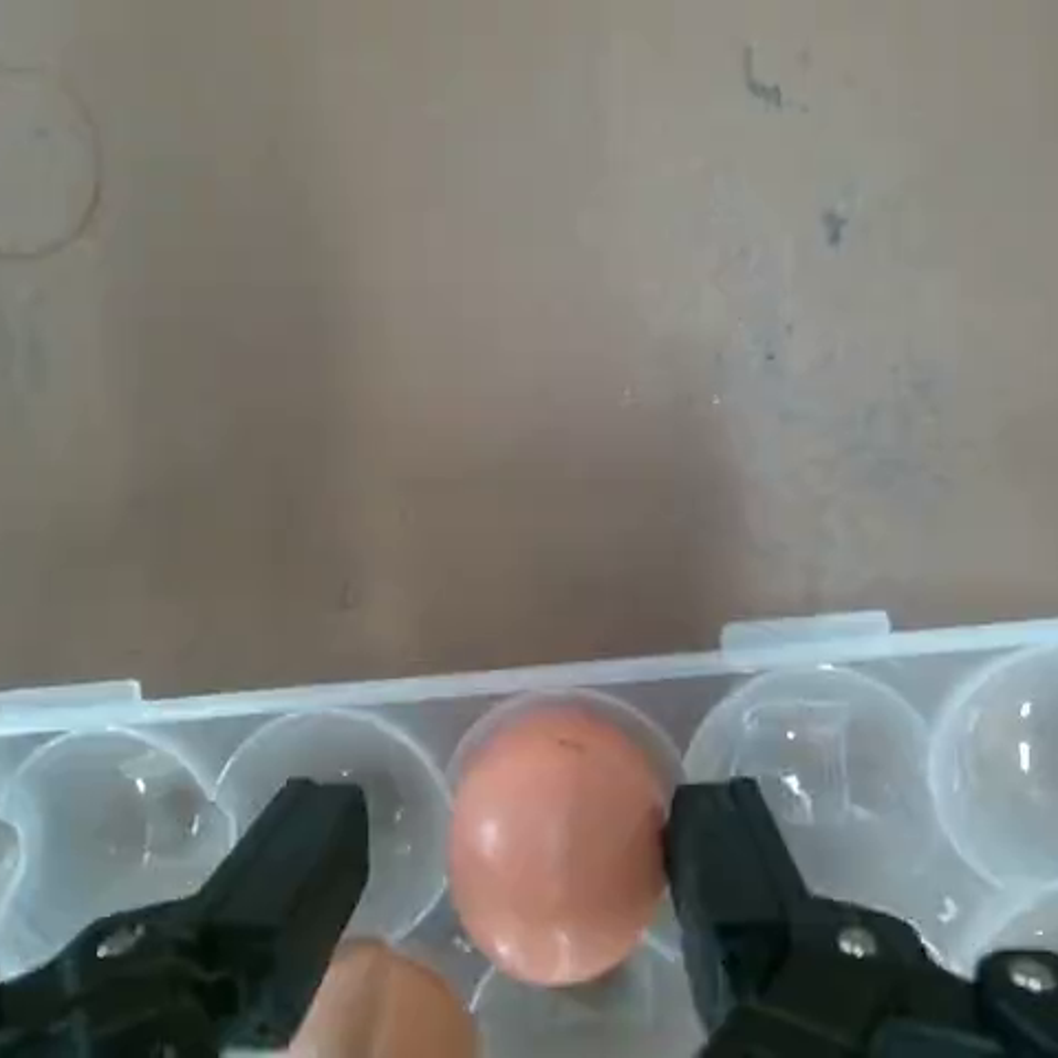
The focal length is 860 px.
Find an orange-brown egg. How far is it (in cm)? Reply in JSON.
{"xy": [558, 834], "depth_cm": 14.5}
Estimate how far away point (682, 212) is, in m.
0.185
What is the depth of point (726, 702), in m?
0.165
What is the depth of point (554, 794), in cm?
14.8
